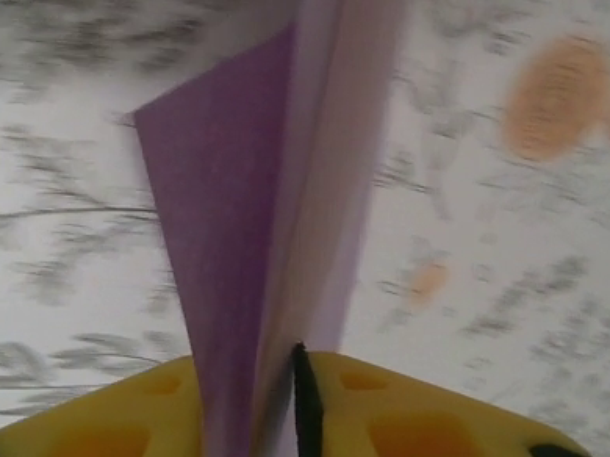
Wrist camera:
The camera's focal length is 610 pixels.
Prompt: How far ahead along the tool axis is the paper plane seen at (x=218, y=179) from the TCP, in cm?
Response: approx. 6.1 centimeters

